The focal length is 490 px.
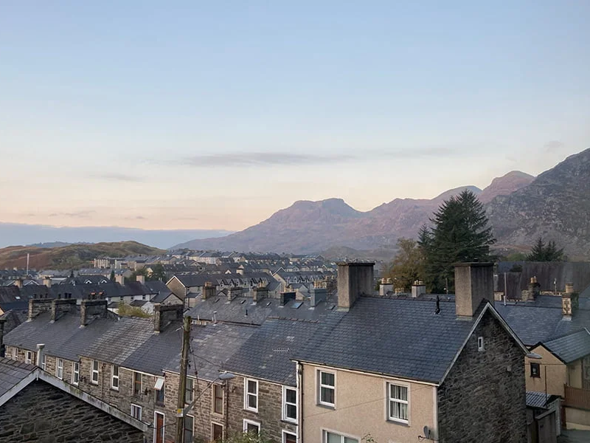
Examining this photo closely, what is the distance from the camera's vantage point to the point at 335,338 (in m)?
18.3

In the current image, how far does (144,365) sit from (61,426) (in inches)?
525

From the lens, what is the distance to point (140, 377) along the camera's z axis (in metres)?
24.6

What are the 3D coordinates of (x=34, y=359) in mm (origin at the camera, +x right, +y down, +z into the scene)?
(-16267, 8643, 30860)

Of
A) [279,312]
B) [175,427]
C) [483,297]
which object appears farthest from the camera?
[279,312]

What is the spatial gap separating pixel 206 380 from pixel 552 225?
53.2 ft

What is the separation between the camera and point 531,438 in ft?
60.9

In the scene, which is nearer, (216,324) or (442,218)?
(216,324)

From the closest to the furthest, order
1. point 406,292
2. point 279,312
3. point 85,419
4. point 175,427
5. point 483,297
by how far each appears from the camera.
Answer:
point 85,419 < point 483,297 < point 175,427 < point 279,312 < point 406,292

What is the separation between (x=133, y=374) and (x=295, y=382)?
414 inches

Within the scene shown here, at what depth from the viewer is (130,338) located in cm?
2786

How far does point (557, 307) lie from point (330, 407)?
22768 mm

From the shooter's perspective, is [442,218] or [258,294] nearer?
[258,294]

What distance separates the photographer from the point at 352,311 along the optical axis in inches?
762

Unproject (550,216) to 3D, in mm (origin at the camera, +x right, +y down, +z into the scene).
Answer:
(5437, -100, 10190)

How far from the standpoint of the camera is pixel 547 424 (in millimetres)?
19766

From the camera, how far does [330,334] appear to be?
18655mm

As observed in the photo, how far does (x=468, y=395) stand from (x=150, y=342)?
1728 centimetres

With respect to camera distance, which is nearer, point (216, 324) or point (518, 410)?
point (518, 410)

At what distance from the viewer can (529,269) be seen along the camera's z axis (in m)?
69.3

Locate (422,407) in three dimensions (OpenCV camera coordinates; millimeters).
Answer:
(3856, 5642, 14619)

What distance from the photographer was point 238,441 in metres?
15.2

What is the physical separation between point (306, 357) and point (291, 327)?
459 centimetres
